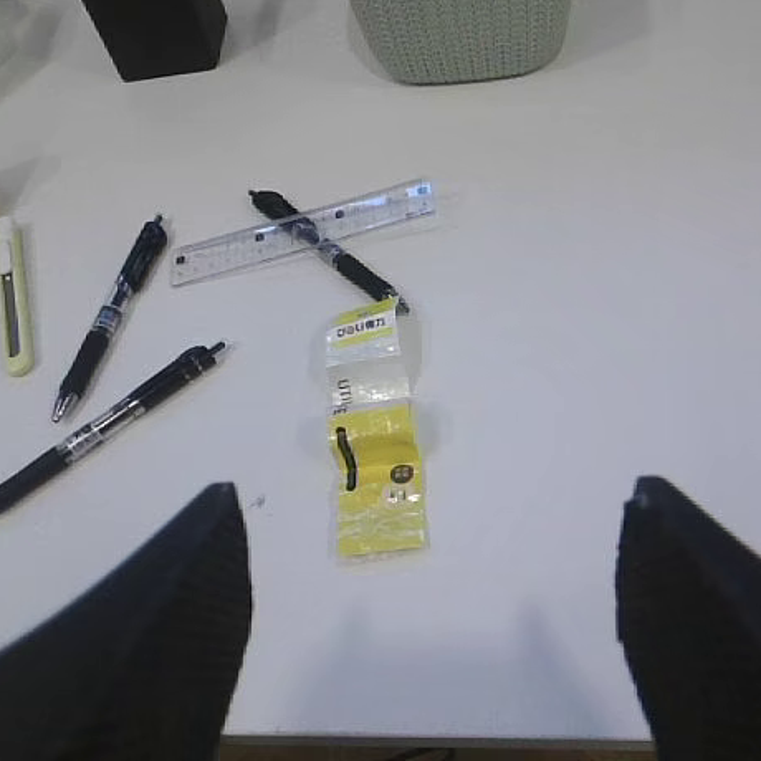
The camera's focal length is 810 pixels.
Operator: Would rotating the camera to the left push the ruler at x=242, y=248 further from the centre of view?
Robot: no
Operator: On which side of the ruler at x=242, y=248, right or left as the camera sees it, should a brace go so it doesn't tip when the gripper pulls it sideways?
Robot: right
